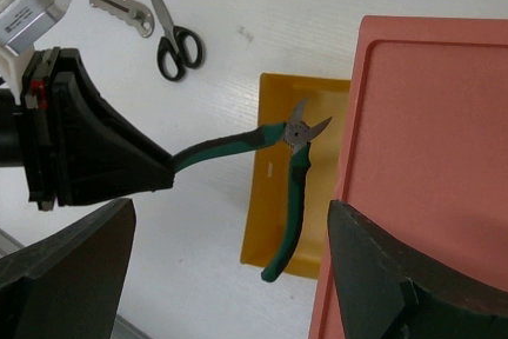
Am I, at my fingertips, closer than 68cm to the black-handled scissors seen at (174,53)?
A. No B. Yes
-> B. Yes
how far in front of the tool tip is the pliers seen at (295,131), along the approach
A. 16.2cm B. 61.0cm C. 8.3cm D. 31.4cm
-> A. 16.2cm
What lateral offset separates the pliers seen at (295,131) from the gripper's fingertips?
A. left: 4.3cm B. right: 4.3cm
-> B. right: 4.3cm
